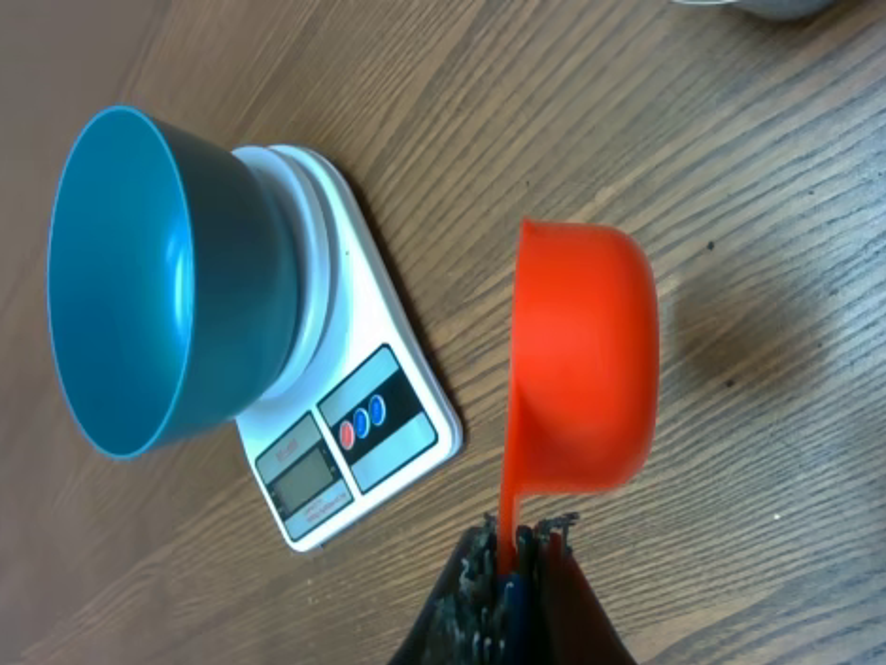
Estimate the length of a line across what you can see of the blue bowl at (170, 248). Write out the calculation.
Physical size ≈ 13.7 cm
Edges: (173, 127), (173, 441)
Size in the image = 441 − 127 = 314 px
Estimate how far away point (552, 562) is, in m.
0.08
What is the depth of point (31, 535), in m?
0.67
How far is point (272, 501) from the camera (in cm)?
36.1
